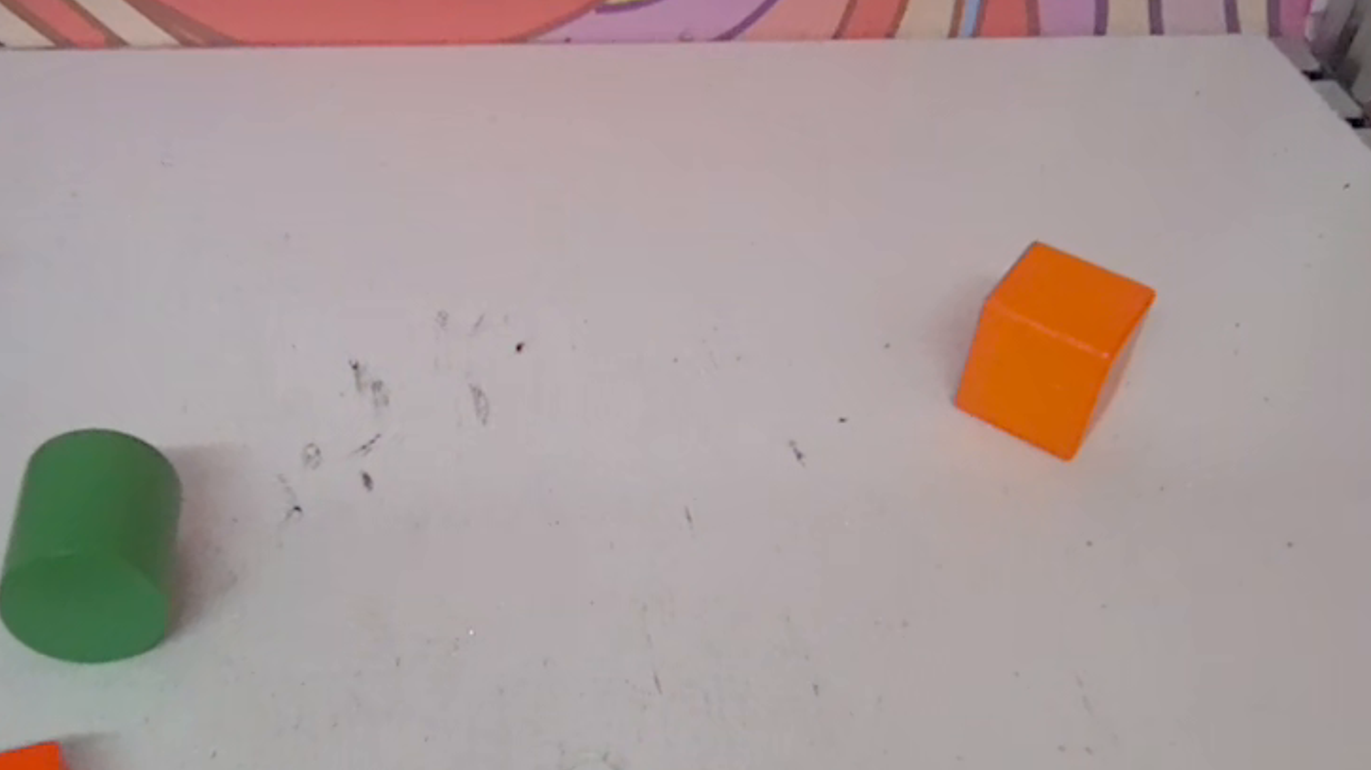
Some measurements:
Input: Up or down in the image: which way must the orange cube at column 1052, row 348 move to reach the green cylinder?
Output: Down
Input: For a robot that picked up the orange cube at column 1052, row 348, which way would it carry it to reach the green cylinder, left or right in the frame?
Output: Left
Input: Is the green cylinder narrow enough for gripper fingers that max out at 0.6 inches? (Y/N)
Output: N
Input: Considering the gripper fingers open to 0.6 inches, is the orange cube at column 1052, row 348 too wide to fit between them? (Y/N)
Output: Y
